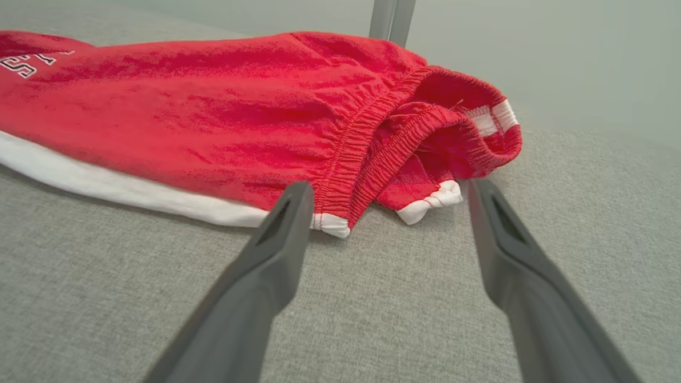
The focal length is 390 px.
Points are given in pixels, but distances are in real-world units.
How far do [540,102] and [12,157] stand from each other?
0.760m

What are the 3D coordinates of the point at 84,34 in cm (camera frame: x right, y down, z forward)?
(-23.6, -14.4, 36.6)

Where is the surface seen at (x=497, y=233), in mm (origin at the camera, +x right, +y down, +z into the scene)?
(36, 10, 87)

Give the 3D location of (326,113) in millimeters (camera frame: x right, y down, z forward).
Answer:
(-8, -45, 229)

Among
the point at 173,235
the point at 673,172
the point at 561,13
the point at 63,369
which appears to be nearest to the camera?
the point at 63,369

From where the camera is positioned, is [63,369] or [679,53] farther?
[679,53]

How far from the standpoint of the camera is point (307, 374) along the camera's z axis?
0.173m

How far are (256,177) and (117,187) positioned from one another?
75 mm

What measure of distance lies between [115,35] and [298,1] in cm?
39.2

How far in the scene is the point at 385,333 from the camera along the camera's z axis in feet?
0.620

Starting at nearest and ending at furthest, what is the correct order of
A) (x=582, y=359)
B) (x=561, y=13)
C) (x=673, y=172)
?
(x=582, y=359)
(x=673, y=172)
(x=561, y=13)

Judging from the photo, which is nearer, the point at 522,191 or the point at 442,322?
the point at 442,322

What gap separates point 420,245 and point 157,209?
146mm

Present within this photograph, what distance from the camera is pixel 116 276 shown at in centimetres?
19.3

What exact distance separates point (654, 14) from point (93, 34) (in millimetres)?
795

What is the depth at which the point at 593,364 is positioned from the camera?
60 millimetres

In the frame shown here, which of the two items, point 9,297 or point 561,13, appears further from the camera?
point 561,13

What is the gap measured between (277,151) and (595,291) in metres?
0.202

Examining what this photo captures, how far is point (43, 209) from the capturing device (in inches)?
8.50

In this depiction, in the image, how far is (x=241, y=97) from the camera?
23.5 centimetres

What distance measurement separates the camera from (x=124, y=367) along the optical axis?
16.8cm

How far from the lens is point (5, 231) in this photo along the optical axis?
20.4 centimetres

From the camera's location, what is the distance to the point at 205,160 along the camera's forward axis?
225 mm
